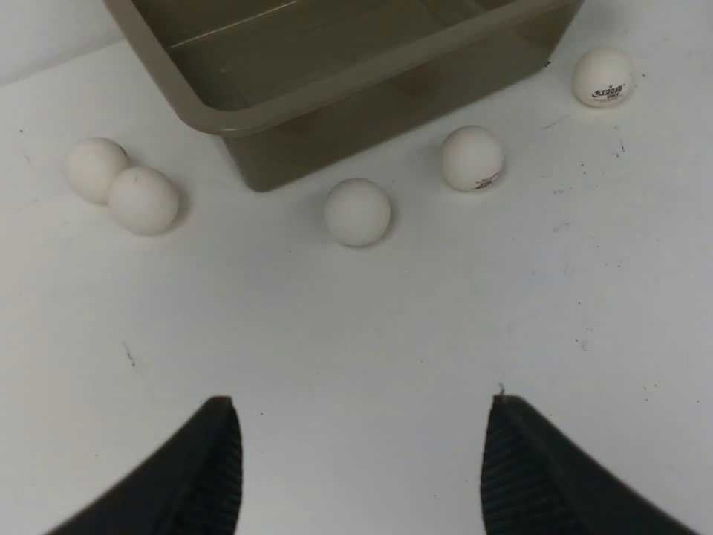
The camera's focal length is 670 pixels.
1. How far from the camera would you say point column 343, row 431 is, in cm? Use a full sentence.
In camera coordinates, point column 343, row 431 has a depth of 33.9 centimetres.
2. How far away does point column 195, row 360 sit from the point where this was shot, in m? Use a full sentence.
The estimated depth of point column 195, row 360 from the camera is 0.362 metres.
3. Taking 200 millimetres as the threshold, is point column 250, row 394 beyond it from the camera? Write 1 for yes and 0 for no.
1
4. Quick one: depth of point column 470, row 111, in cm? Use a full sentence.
In this image, the depth of point column 470, row 111 is roughly 47.5 centimetres.
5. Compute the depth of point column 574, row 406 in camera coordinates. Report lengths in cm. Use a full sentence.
The estimated depth of point column 574, row 406 from the camera is 34.9 centimetres.
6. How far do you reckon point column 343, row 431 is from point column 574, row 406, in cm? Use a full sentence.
Point column 343, row 431 and point column 574, row 406 sit about 12.0 centimetres from each other.
